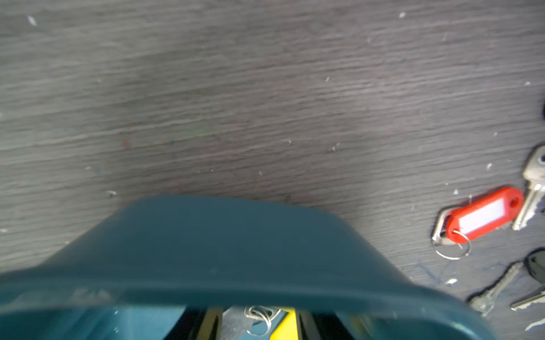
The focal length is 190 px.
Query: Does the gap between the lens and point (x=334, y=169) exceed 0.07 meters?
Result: yes
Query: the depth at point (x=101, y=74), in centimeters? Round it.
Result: 8
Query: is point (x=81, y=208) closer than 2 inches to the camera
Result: no
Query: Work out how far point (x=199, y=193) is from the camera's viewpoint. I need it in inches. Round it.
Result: 4
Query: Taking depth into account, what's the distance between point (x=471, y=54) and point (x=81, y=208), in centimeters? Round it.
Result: 20
